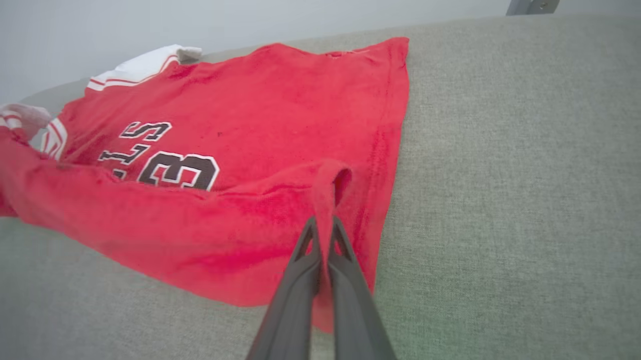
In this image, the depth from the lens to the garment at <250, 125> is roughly 22.0 centimeters.
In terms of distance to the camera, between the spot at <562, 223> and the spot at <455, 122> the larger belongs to the spot at <455, 122>.
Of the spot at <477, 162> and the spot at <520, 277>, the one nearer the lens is the spot at <520, 277>.
